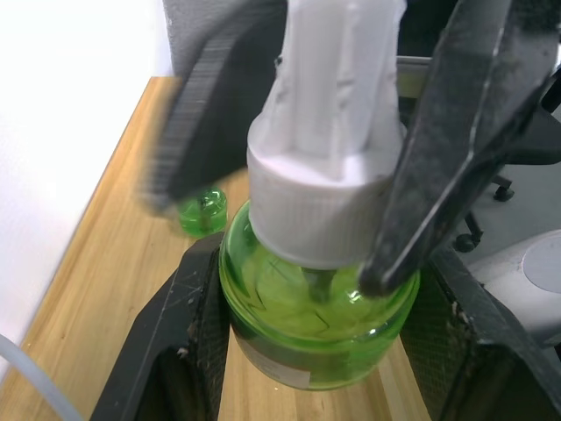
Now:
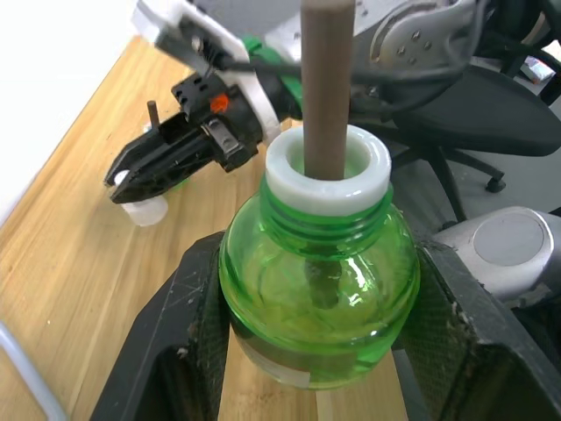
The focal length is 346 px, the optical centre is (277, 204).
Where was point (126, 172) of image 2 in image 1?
moved
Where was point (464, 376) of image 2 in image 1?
on the gripper
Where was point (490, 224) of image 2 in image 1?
[538, 248]
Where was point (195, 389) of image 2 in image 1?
on the gripper
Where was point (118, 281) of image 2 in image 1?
hidden
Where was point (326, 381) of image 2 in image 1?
on the gripper
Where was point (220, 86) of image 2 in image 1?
moved
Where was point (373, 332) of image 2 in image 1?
on the gripper
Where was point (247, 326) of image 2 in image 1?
on the gripper
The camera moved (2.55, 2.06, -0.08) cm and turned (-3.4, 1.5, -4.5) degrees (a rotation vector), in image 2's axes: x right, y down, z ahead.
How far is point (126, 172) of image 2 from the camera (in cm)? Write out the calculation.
Match in image 1: it moved, so can't triangulate
Depth by eye ≈ 22.1 cm
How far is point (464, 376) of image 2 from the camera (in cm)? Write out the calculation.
Match in image 1: it moves with the camera, so can't triangulate
Depth by eye ≈ 6.0 cm
